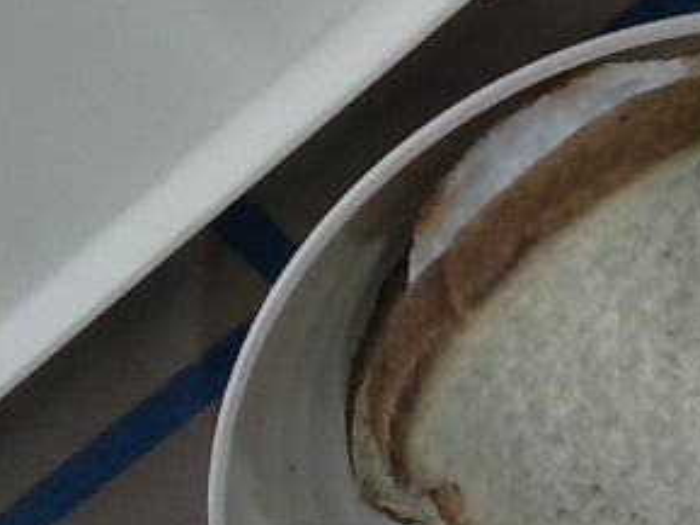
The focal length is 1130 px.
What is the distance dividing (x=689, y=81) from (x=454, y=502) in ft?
0.27

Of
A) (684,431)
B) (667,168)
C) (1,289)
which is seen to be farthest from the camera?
(1,289)

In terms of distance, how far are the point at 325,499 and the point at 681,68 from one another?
0.381 ft

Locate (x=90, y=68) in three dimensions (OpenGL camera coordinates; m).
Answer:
(-0.047, 0.035, -0.206)

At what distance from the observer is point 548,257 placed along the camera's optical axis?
17.8cm

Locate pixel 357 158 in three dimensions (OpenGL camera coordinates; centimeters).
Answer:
(0.1, 2.0, -22.0)

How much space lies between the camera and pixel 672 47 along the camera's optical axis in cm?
18.8

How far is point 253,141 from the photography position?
8.26 inches

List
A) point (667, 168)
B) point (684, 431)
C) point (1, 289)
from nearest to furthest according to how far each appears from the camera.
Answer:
point (667, 168) → point (684, 431) → point (1, 289)

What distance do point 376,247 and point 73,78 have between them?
0.06 m

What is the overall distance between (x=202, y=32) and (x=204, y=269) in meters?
0.05

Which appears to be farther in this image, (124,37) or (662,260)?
(124,37)

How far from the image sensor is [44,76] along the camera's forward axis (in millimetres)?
207

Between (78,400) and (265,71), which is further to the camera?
(78,400)

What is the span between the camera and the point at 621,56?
0.622 feet

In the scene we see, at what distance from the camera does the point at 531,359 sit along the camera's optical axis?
18.6cm

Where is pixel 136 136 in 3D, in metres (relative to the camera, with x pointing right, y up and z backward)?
(-0.040, 0.024, -0.212)

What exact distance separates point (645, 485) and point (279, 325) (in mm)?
72

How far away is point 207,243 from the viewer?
0.23 m

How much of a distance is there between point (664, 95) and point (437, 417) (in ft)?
0.21

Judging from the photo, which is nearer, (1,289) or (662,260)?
(662,260)

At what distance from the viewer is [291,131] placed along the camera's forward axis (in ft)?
0.67

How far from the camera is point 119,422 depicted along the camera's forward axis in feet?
0.80
